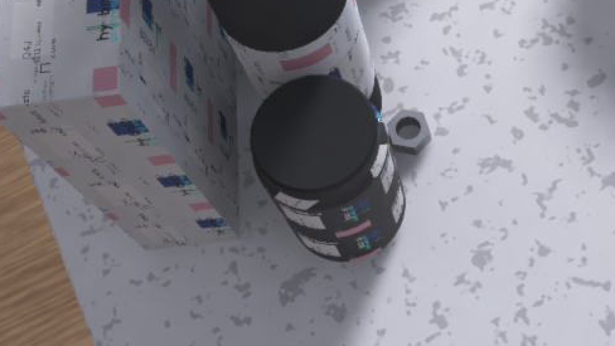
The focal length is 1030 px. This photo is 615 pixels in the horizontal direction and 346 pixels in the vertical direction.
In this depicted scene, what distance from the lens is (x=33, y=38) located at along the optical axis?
1.622ft

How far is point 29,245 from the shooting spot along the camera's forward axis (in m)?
1.54

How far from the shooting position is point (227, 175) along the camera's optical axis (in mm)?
665

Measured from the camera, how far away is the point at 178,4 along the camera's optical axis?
59.4cm

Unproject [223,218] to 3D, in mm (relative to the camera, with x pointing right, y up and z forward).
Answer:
(-52, -28, 643)

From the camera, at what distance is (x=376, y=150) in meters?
0.55

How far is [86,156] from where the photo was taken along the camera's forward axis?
0.54 m

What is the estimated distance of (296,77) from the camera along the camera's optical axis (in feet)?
1.91

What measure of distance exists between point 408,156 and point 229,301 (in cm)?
14.9

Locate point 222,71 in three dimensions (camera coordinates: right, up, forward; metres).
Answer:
(-0.056, 0.067, 0.685)

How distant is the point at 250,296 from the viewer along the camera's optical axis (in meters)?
0.67

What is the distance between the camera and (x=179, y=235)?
666 mm

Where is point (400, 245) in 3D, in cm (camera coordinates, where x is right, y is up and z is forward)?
(5.9, -4.7, 65.8)
